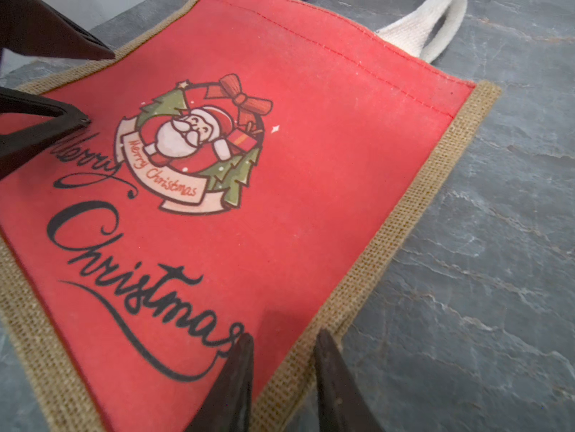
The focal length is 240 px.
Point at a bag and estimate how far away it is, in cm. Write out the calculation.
Location: (222, 215)
Opposite edges: (4, 321), (498, 93)
Apparent size = √((498 - 4)² + (321 - 93)²) = 544 px
True size ≈ 32.0 cm
Depth = focal length × true size / apparent size = 240 × 32.0 / 544 = 14.1 cm
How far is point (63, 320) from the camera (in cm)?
11.6
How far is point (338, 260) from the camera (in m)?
0.123
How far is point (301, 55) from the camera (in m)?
0.183
